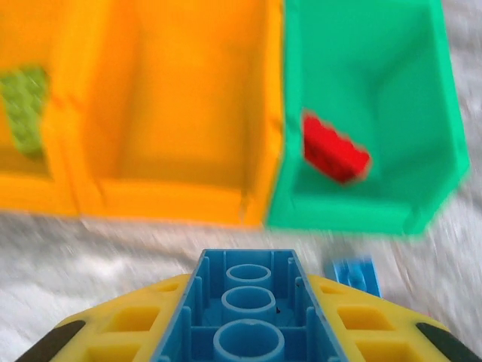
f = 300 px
To tap the lime brick @ (22,109) on the edge nearest to the gripper, which edge should the gripper aim for, left or right as seen by the camera?
[a] right
[b] left
[a] right

To grab the red brick @ (334,154) from the side while staying clear of the blue brick @ (245,298), approach from its left or right side, camera's view?
[a] right
[b] left
[a] right

Would the blue brick @ (245,298) have a smaller row number than the lime brick @ (22,109) in an image array where row 0 is the top?
[a] yes
[b] no
[b] no

Which of right or left would make the claim 'the red brick @ (334,154) isn't on the gripper's ___' the truth, judging by the camera view?
[a] right
[b] left
[b] left

If this shot were displayed unmirrored, unlike a selfie preview, is the lime brick @ (22,109) on the left or right of the blue brick @ (245,298)?
[a] left
[b] right
[a] left

Scanning this photo from bottom to top, which do you reach first, the blue brick @ (245,298) or the red brick @ (334,154)?
[a] the blue brick
[b] the red brick
[a] the blue brick

